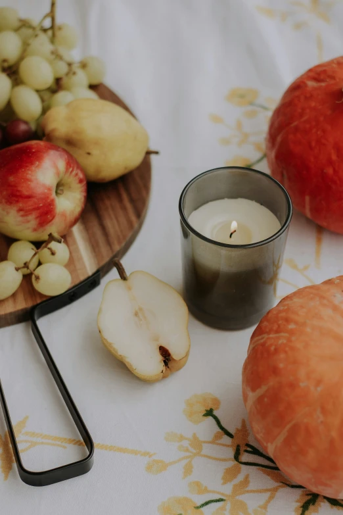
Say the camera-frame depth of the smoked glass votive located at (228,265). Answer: I'd say 54.0 cm.
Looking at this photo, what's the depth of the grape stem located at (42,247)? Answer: Around 57.5 cm.
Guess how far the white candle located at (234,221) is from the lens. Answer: Roughly 56.4 cm.
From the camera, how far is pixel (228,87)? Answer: 79.0 cm from the camera.
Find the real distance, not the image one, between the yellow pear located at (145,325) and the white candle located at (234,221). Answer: I'd say 9.3 cm.
